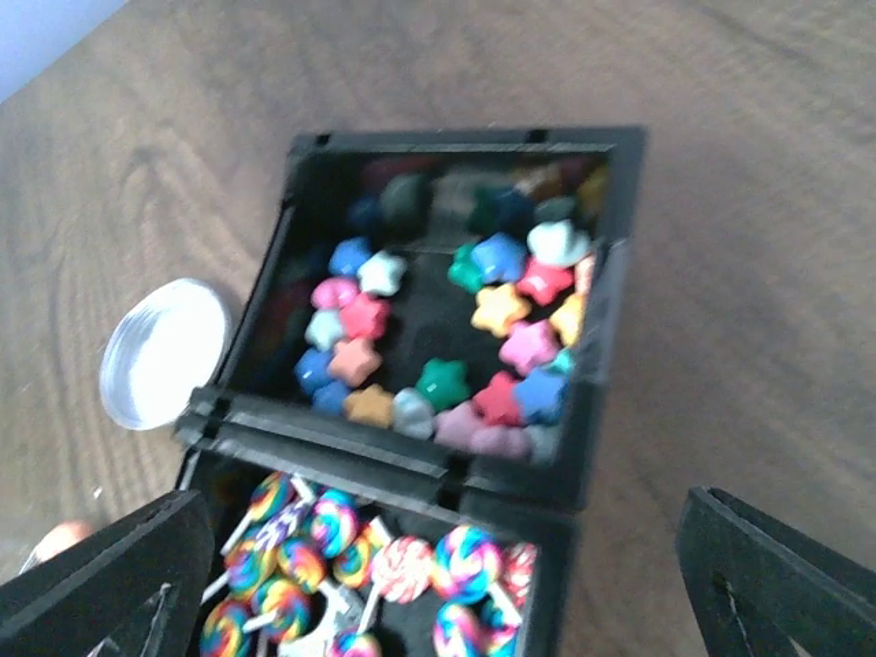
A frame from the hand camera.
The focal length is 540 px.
<question>When the metal lid is dragged toward the photo's centre, which side of it trails, left or right?
(a) right
(b) left</question>
<answer>b</answer>
<question>Between the metal lid and the image centre, which has the larger pixel x-coordinate, the centre or the object?
(a) the object
(b) the centre</question>
<answer>b</answer>
<question>The black tray @ (241, 397) gets reached by a sideways scan starting at the image centre if the scan goes which way, left or right?
(a) right
(b) left</question>
<answer>b</answer>
